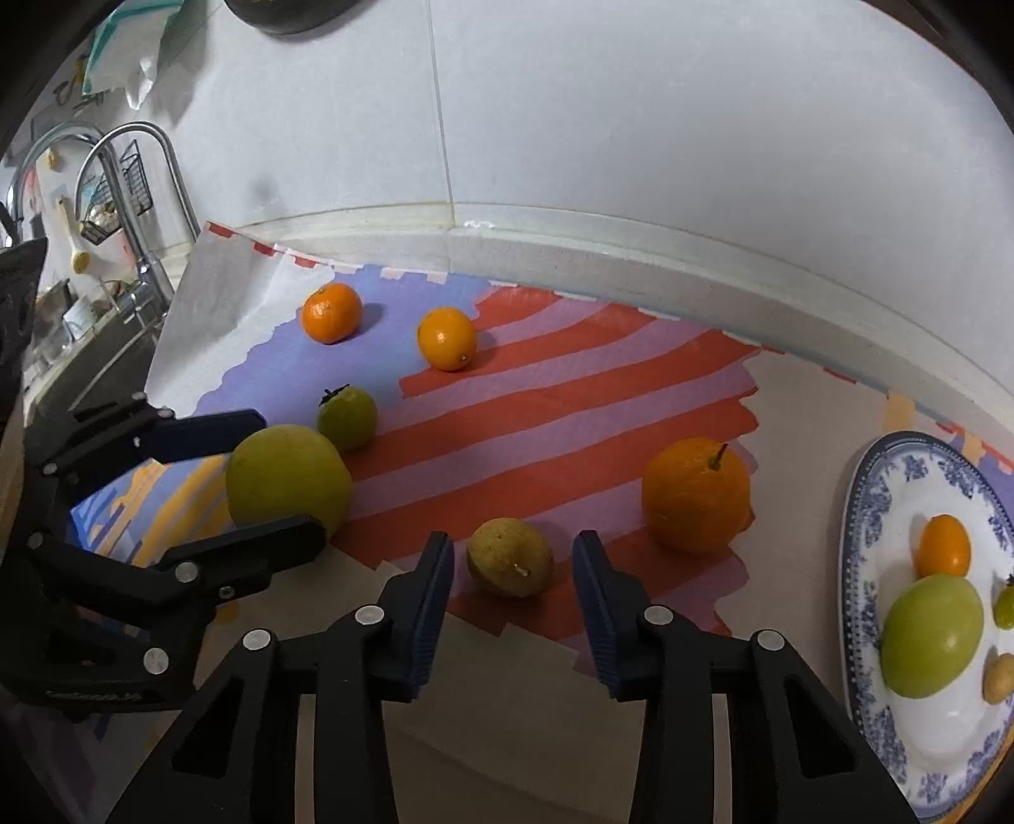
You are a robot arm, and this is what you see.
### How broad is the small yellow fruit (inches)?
Approximately 1.0 inches.

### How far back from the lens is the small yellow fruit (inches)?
Approximately 4.4 inches.

